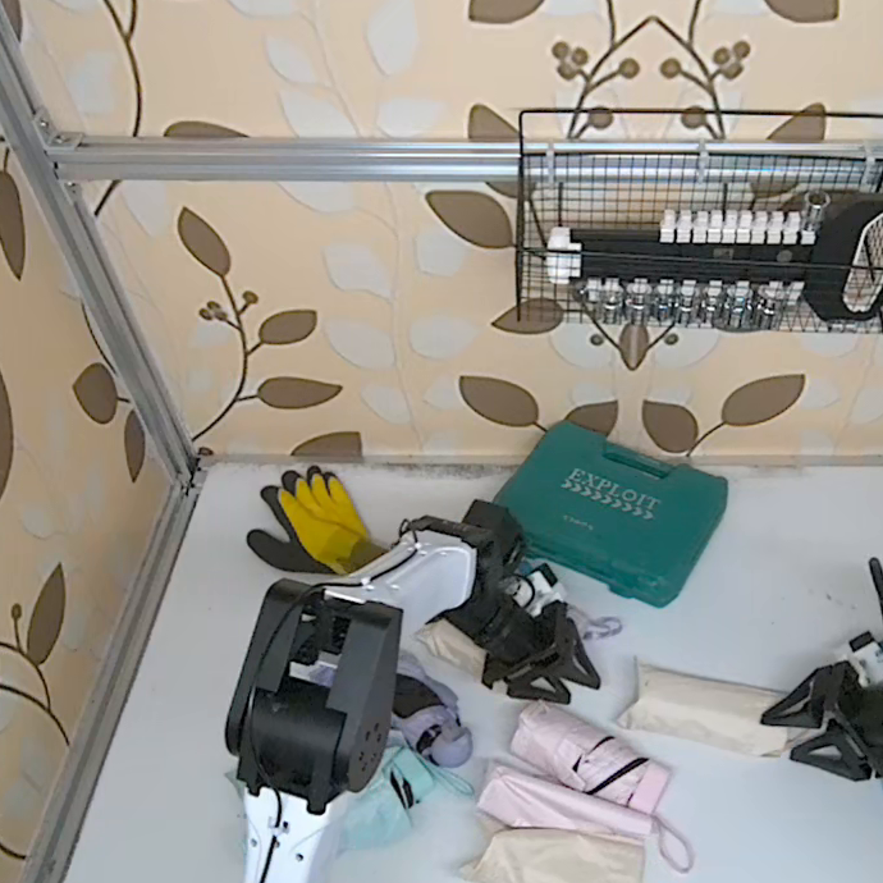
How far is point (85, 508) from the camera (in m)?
1.06
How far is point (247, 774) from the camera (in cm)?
61.9
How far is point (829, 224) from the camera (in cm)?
82.5
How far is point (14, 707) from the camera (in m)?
0.92
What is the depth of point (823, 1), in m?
0.84
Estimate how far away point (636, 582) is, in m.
1.06
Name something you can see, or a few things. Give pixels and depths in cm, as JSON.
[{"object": "pink empty umbrella sleeve", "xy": [512, 796], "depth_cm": 90.5}, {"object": "cream empty umbrella sleeve", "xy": [547, 869], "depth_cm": 86.9}, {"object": "black rear wire basket", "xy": [667, 220], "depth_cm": 82.4}, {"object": "green plastic tool case", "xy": [627, 524], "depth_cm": 110.9}, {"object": "black socket bit holder", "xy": [854, 255], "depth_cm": 85.3}]
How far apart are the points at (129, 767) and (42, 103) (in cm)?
66.1
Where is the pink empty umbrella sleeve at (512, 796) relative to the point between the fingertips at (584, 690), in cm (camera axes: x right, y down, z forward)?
-7.0, 8.8, -9.6
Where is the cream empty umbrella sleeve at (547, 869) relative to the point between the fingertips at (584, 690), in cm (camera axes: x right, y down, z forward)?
-3.6, 14.7, -13.2
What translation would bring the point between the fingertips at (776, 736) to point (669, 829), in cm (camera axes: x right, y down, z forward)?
-11.3, 8.3, -4.4
